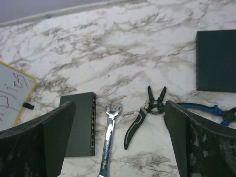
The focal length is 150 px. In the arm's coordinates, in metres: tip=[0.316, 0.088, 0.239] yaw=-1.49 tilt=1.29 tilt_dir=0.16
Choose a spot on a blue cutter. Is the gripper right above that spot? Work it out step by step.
Blue cutter: at (211, 109)
Where the gripper would land: (149, 131)
Gap right in the picture ≈ 0.136 m
Gap up in the picture ≈ 0.037 m
Picture right, in the arm's axes = (cos(yaw), sin(yaw)) = (cos(-1.49), sin(-1.49)) = (0.081, -0.997)
Picture up, in the arm's axes = (-sin(yaw), cos(yaw)) = (0.997, 0.081)
Move = gap right · picture right + gap up · picture up = 0.136 · (0.081, -0.997) + 0.037 · (0.997, 0.081) = (0.048, -0.133) m
New position = tip + move = (0.316, 0.088) + (0.048, -0.133) = (0.364, -0.045) m
Distance to move = √(0.048² + (-0.133)²) = 0.141 m
Lined up (within 0.02 m)? 0.141 ≥ 0.02, so no
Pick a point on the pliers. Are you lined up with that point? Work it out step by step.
Pliers: at (140, 118)
Where the gripper would land: (149, 131)
Gap right in the picture ≈ -0.018 m
Gap up in the picture ≈ 0.030 m
Picture right, in the arm's axes = (cos(yaw), sin(yaw)) = (cos(-1.49), sin(-1.49)) = (0.081, -0.997)
Picture up, in the arm's axes = (-sin(yaw), cos(yaw)) = (0.997, 0.081)
Move = gap right · picture right + gap up · picture up = -0.018 · (0.081, -0.997) + 0.030 · (0.997, 0.081) = (0.028, 0.020) m
New position = tip + move = (0.316, 0.088) + (0.028, 0.020) = (0.344, 0.108) m
Distance to move = √(0.028² + 0.020²) = 0.034 m
Lined up (within 0.02 m)? 0.034 ≥ 0.02, so no
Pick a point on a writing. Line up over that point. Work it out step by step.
Writing: at (15, 84)
Where the gripper would land: (149, 131)
Gap right in the picture ≈ -0.364 m
Gap up in the picture ≈ 0.133 m
Picture right, in the arm's axes = (cos(yaw), sin(yaw)) = (cos(-1.49), sin(-1.49)) = (0.081, -0.997)
Picture up, in the arm's axes = (-sin(yaw), cos(yaw)) = (0.997, 0.081)
Move = gap right · picture right + gap up · picture up = -0.364 · (0.081, -0.997) + 0.133 · (0.997, 0.081) = (0.103, 0.374) m
New position = tip + move = (0.316, 0.088) + (0.103, 0.374) = (0.419, 0.462) m
Distance to move = √(0.103² + 0.374²) = 0.388 m
Lined up before moving (within 0.02 m)? 0.388 ≥ 0.02, so no
